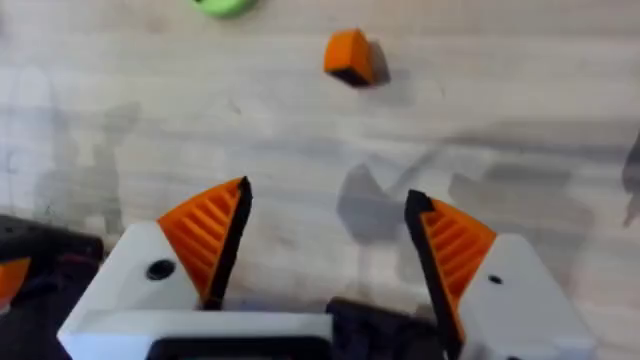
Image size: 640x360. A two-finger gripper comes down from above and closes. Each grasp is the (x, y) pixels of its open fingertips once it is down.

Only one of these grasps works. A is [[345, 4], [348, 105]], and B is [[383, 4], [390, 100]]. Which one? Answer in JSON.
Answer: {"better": "A", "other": "misses"}

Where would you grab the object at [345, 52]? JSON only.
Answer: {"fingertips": [[310, 60], [389, 51]]}

